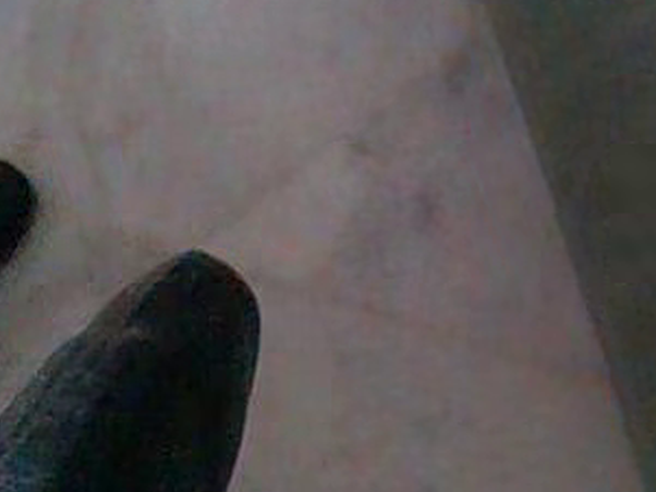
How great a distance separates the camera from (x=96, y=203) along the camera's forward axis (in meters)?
0.70

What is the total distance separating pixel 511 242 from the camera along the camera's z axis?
27.65 inches

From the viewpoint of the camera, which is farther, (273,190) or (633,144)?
(273,190)

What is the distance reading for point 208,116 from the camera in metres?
0.70

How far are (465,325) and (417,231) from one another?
0.08 metres

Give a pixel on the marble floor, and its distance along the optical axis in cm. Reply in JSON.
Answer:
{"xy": [212, 118], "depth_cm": 70.4}

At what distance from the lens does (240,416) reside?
10.0cm

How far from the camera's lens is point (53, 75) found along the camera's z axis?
70.4 cm

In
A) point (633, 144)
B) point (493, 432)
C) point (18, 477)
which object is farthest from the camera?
point (493, 432)

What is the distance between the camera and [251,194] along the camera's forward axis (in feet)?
2.30

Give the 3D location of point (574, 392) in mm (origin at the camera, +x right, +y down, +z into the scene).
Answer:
(200, 120, 695)

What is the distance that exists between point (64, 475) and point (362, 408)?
63.7 centimetres

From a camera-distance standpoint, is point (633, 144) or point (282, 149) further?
point (282, 149)

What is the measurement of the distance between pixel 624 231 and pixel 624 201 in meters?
0.01

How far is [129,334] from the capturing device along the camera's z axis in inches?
3.25

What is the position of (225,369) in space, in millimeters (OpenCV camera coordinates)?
(-10, 13, 94)

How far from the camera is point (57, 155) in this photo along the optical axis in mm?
700

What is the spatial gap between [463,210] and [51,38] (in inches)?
13.46
